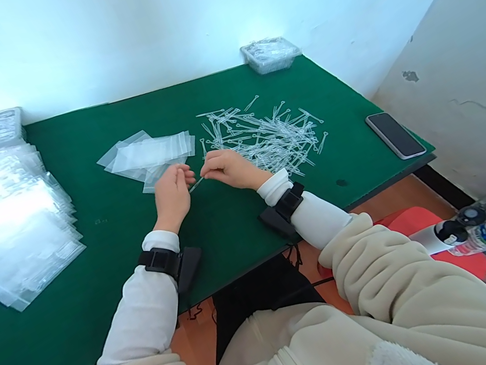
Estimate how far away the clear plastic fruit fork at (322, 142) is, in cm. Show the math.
Opposite edges: (326, 131), (318, 154)
True size ≈ 6.4 cm
Apparent size = √((326 - 318)² + (154 - 131)²) = 24 px
Focal length ≈ 210 px
Depth = focal length × true size / apparent size = 210 × 6.4 / 24 = 56.0 cm
